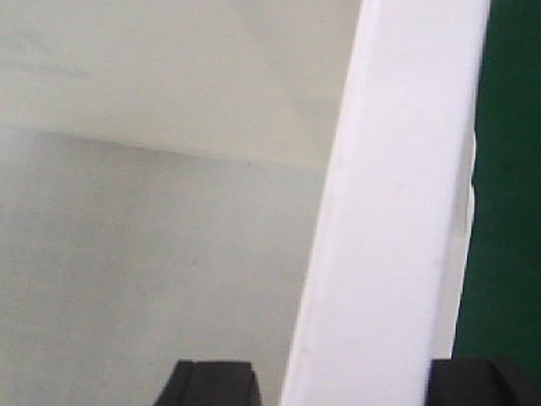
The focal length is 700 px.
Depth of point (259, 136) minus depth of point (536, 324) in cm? -8.8
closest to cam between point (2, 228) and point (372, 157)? point (372, 157)
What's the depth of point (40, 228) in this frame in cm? 35.0
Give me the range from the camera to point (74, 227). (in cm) 34.4
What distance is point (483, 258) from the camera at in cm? 40.6
